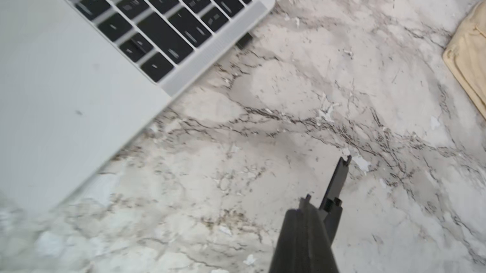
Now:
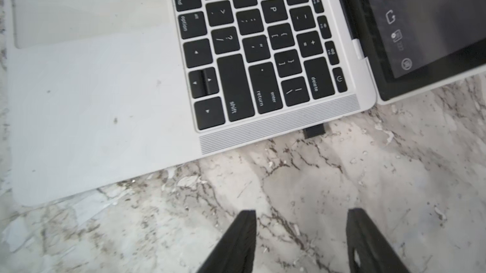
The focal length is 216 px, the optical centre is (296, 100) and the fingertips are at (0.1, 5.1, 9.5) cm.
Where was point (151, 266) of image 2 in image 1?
[182, 192]
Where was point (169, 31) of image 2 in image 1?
[74, 19]
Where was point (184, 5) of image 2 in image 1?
out of view
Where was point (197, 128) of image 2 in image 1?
[154, 82]
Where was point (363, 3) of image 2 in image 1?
out of view
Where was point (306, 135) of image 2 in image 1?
[241, 48]
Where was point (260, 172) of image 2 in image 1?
[223, 90]
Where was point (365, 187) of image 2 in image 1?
[297, 61]
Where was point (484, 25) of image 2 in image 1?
out of view
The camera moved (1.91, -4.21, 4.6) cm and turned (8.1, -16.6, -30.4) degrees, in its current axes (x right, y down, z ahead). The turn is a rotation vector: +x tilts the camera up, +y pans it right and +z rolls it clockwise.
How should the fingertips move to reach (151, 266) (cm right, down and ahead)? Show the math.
Same point in image 1: (182, 192)
Lens distortion: small
With the camera's turn undone = (182, 192) rotated by (-8.1, 16.6, 30.4) degrees = (213, 163)
Parallax in y = 163 - 266 = -103 px
Pixels from centre = 163 - 100 = 63 px
Depth = (focal length * move down - pixels from centre * move ahead) / parallax = (216 * (-4.21) - 63 * 4.6) / (-103) = (-909.36 - 289.8) / (-103) = -1199.16 / (-103) = 11.6 cm
Right of the camera: about -7.8 cm
Down from the camera: about 8.3 cm
From the fingertips = (right, down, depth) - fingertips = (-7.8, 8.3, 11.6) - (0.1, 5.1, 9.5) = (-7.9, 3.2, 2.1) cm
Between the fingers? no
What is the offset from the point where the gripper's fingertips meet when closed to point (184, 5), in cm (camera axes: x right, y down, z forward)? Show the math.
Same point in image 1: out of view, so can't triangulate
Estimated depth: about 14.4 cm
Right of the camera: about -7.5 cm
Down from the camera: about -6.0 cm
From the fingertips = (right, down, depth) - fingertips = (-7.5, -6.0, 14.4) - (0.1, 5.1, 9.5) = (-7.6, -11.1, 4.9) cm
Between the fingers? no
